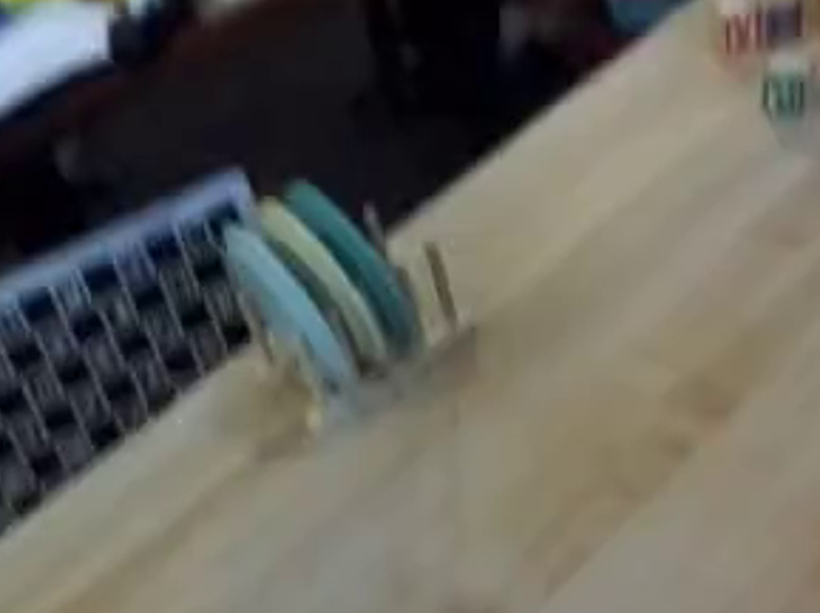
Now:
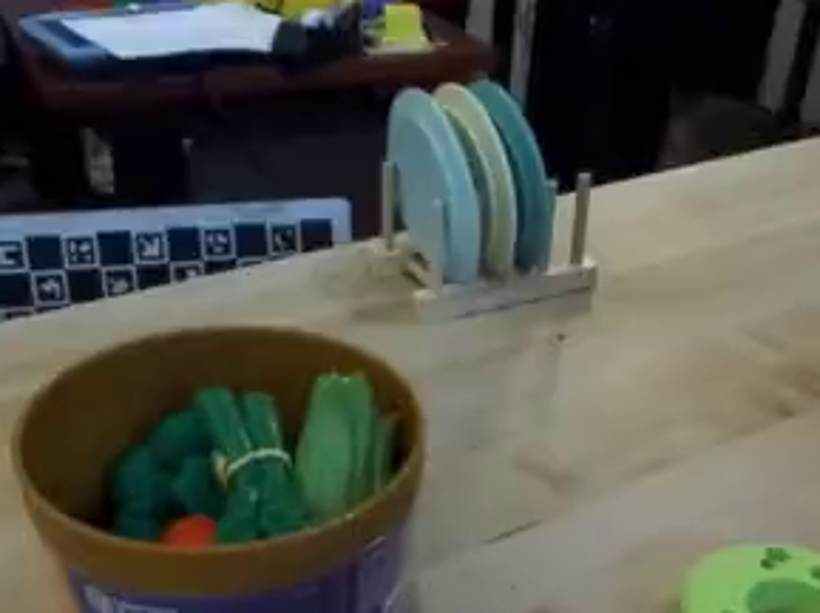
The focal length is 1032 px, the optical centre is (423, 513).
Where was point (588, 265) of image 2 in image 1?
[464, 321]
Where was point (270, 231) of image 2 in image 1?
[179, 233]
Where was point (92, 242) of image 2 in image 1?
[15, 309]
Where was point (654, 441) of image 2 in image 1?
[563, 534]
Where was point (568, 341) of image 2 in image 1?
[464, 422]
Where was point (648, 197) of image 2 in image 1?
[510, 184]
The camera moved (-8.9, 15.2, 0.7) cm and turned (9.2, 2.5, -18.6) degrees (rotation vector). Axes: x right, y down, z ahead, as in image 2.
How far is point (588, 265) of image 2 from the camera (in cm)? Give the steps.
Same point in image 1: (464, 321)
Lens distortion: small
Without the rotation = (464, 321) rotated by (-9.2, -2.5, 18.6) degrees = (451, 502)
Disparity in y = 502 - 265 = 237 px
Pixels from centre = 502 - 513 = -11 px
Depth = (focal length · move down - pixels from centre · move ahead) / disparity = (1032 · 15.2 - (-11) · 0.7) / 237 = (15686.4 - (-7.7)) / 237 = 15694.1 / 237 = 66.2 cm
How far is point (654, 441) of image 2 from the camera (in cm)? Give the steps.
Same point in image 1: (563, 534)
Lens distortion: small
Without the rotation = (563, 534) rotated by (-9.2, -2.5, 18.6) degrees = (479, 736)
Disparity in y = 736 - 441 = 295 px
Pixels from centre = 736 - 513 = 223 px
Depth = (focal length · move down - pixels from centre · move ahead) / disparity = (1032 · 15.2 - 223 · 0.7) / 295 = (15686.4 - 156.1) / 295 = 15530.3 / 295 = 52.6 cm
